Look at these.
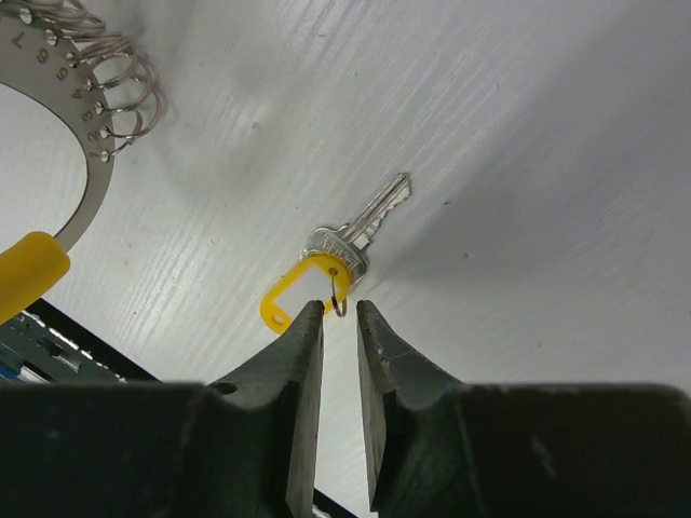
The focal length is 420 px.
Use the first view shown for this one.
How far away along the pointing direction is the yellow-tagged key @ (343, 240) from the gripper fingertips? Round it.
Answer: 0.02 meters.
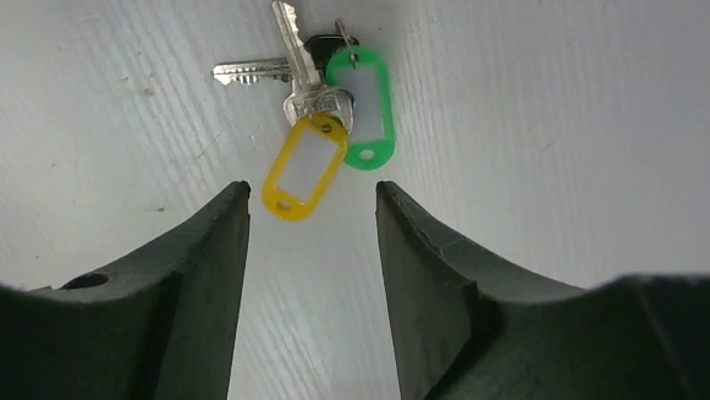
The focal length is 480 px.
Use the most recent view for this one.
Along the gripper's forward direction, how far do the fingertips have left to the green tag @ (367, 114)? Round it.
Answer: 0.04 meters.
